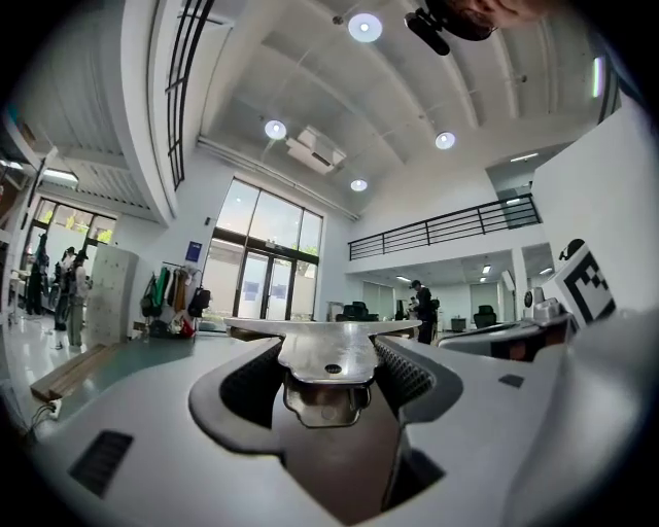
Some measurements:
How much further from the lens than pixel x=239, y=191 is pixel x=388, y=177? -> approx. 1.43 m
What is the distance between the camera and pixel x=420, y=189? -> approx. 4.46 m
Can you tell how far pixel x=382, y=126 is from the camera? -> approx. 3.55 m
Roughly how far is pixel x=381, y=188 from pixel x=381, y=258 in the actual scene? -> approx. 2.89 m
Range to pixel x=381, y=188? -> approx. 5.67 m
